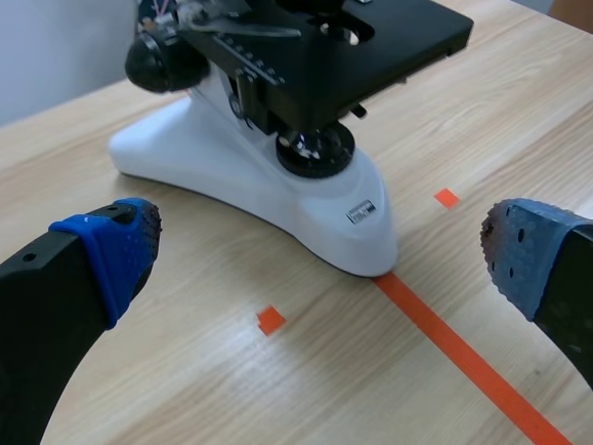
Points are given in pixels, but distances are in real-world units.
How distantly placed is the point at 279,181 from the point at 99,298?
24.5 cm

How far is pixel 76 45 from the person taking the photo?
1276 millimetres

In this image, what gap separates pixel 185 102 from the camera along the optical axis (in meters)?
0.40

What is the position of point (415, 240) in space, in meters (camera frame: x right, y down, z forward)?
(0.110, 0.017, 0.375)

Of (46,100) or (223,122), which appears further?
(46,100)

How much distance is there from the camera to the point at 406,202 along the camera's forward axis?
403 mm

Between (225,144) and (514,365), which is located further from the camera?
(225,144)

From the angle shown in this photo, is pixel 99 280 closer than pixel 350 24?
Yes

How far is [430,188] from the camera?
1.362 ft

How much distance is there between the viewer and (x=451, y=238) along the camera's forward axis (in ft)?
1.24

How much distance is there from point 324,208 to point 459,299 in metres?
0.14

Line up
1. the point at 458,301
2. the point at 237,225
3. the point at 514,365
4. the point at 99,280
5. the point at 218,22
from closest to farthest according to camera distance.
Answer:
1. the point at 99,280
2. the point at 218,22
3. the point at 514,365
4. the point at 458,301
5. the point at 237,225

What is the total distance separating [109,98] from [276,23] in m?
0.35

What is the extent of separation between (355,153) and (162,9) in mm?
1128

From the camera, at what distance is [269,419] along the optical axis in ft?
0.92

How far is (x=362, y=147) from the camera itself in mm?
451

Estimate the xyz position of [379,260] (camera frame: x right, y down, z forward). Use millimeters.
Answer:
(68, 31, 331)

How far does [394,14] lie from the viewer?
0.26 metres

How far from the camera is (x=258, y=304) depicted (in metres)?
0.34

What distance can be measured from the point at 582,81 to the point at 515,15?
184 millimetres

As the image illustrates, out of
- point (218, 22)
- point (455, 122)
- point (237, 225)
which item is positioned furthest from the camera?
point (455, 122)

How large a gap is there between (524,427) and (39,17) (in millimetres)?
1462

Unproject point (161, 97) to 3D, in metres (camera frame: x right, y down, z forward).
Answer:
(-0.171, -0.158, 0.505)
